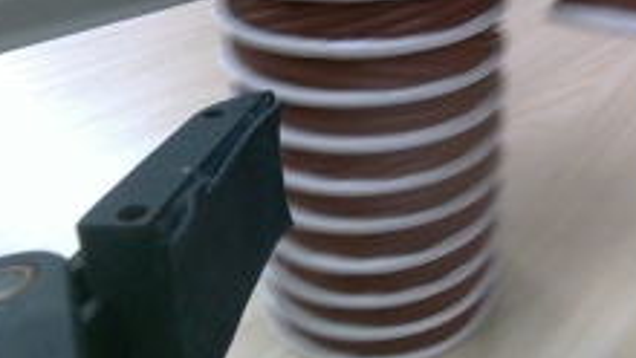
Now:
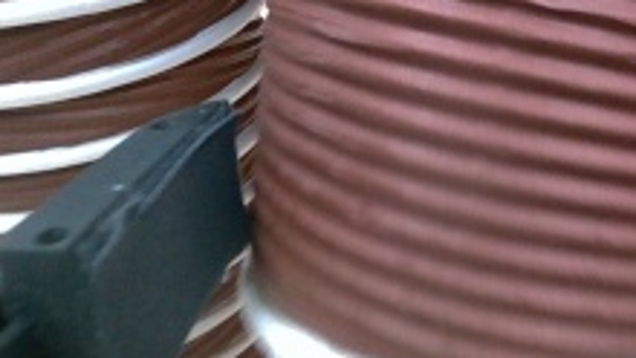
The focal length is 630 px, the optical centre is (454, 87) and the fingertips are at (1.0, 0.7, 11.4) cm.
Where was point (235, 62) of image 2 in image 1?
[486, 47]
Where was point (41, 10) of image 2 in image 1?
out of view
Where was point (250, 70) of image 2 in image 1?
[493, 56]
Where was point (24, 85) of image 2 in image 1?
[365, 43]
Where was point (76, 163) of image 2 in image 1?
[385, 104]
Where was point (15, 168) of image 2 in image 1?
[349, 103]
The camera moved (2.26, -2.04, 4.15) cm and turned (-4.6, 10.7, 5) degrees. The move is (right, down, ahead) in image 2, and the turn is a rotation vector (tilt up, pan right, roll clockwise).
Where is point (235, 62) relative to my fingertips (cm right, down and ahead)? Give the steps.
Same point in image 1: (486, 47)
Lens distortion: small
Without the rotation = (486, 47) rotated by (4.6, -10.7, -5) degrees = (362, -2)
Parallax in x = 362 - 235 = 127 px
Pixels from centre = 362 - 454 = -92 px
Depth = (focal length × move right - pixels from centre × move ahead) / parallax = (630 × 2.26 - (-92) × 4.15) / 127 = (1423.8 - (-381.8)) / 127 = 1805.6 / 127 = 14.2 cm
Right of the camera = (x - centre x) × depth / focal length = (235 - 454) × 14.2 / 630 = -4.9 cm
Down from the camera = (y - centre y) × depth / focal length = (62 - 87) × 14.2 / 630 = -0.6 cm
Offset = (right, down, depth) - fingertips = (-4.9, -0.6, 14.2) - (1.0, 0.7, 11.4) = (-5.9, -1.3, 2.8) cm
Would the fingertips close on that exact spot? no
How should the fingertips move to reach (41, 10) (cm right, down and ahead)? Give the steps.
Same point in image 1: out of view, so can't triangulate
Depth by eye ≈ 10.3 cm
Right of the camera = (x - centre x) × depth / focal length = (41 - 454) × 10.3 / 630 = -6.8 cm
Down from the camera = (y - centre y) × depth / focal length = (10 - 87) × 10.3 / 630 = -1.3 cm
Offset = (right, down, depth) - fingertips = (-6.8, -1.3, 10.3) - (1.0, 0.7, 11.4) = (-7.8, -2.0, -1.1) cm
Would the fingertips close on that exact spot? no
